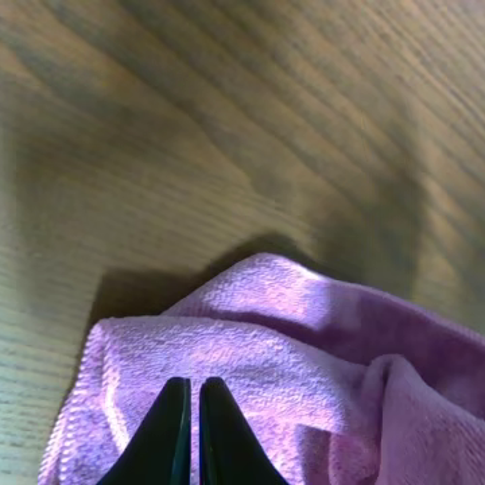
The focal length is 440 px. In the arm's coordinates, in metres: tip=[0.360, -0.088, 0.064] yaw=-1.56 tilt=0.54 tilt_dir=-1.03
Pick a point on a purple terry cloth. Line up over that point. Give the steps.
Purple terry cloth: pixel (384, 399)
Spot straight below the gripper: (96, 299)
Gap right in the image ≈ 0.107 m
Gap up in the image ≈ -0.045 m
Image right, in the arm's axes = (cos(yaw), sin(yaw)) = (cos(-1.56), sin(-1.56)) = (0.011, -1.000)
Image up, in the arm's axes = (-sin(yaw), cos(yaw)) = (1.000, 0.011)
Move = gap right * image right + gap up * image up = 0.107 * (0.011, -1.000) + (-0.045) * (1.000, 0.011) = (-0.044, -0.107) m
Target = tip + move = (0.360, -0.088) + (-0.044, -0.107) = (0.316, -0.195) m
Length of the move = sqrt((-0.044)^2 + (-0.107)^2) = 0.116 m
Already lined up (within 0.02 m)? 0.116 >= 0.02, so no
